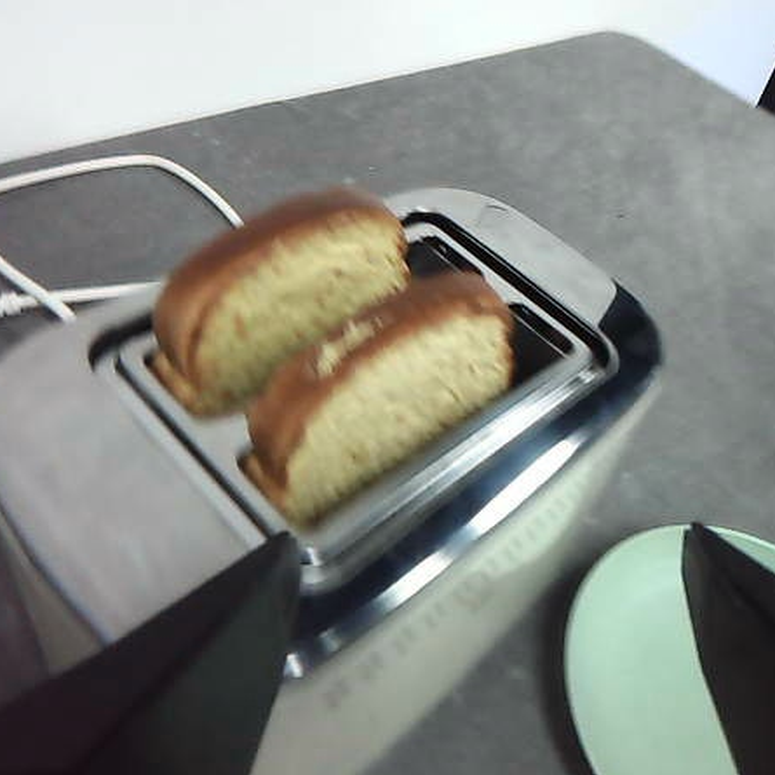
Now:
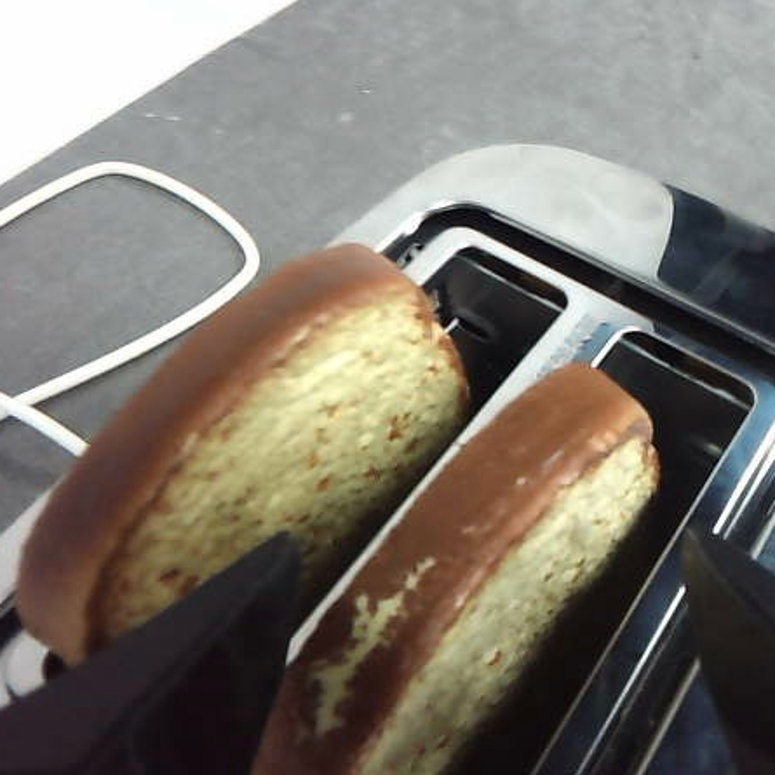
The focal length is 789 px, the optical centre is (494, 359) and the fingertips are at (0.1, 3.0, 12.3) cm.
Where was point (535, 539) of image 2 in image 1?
[439, 336]
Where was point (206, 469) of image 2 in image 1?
[277, 266]
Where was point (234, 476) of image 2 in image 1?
[285, 281]
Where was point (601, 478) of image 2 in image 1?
[479, 329]
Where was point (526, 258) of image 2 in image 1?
[465, 250]
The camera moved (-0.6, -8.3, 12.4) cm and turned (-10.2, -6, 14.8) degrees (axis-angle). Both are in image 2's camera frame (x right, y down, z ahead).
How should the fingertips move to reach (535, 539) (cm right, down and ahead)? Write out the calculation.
Match in image 1: (439, 336)
Lens distortion: small
Corrected for the turn = (439, 336) rotated by (10.2, 6, -14.8) degrees = (498, 199)
Disparity in y = 199 − 539 = -340 px
Pixels from centre = 199 − 359 = -160 px
Depth = (focal length × move down − pixels from centre × move ahead) / disparity = (789 × (-8.3) − (-160) × 12.4) / (-340) = (-6548.7 − (-1984)) / (-340) = -4564.7 / (-340) = 13.4 cm
Right of the camera = (x − centre x) × depth / focal length = (535 − 494) × 13.4 / 789 = 0.7 cm
Down from the camera = (y − centre y) × depth / focal length = (539 − 359) × 13.4 / 789 = 3.1 cm
Offset = (right, down, depth) − fingertips = (0.7, 3.1, 13.4) − (0.1, 3.0, 12.3) = (0.6, 0.1, 1.1) cm
Is that point where the fingertips would close? maybe
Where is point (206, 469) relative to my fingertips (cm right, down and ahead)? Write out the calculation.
Match in image 1: (277, 266)
Lens distortion: small
Corrected for the turn = (277, 266) rotated by (10.2, 6, -14.8) degrees = (323, 174)
Disparity in y = 174 − 469 = -295 px
Pixels from centre = 174 − 359 = -185 px
Depth = (focal length × move down − pixels from centre × move ahead) / disparity = (789 × (-8.3) − (-185) × 12.4) / (-295) = (-6548.7 − (-2294)) / (-295) = -4254.7 / (-295) = 14.4 cm
Right of the camera = (x − centre x) × depth / focal length = (206 − 494) × 14.4 / 789 = -5.3 cm
Down from the camera = (y − centre y) × depth / focal length = (469 − 359) × 14.4 / 789 = 2.0 cm
Offset = (right, down, depth) − fingertips = (-5.3, 2.0, 14.4) − (0.1, 3.0, 12.3) = (-5.4, -1.0, 2.1) cm
Is that point where the fingertips would close? no
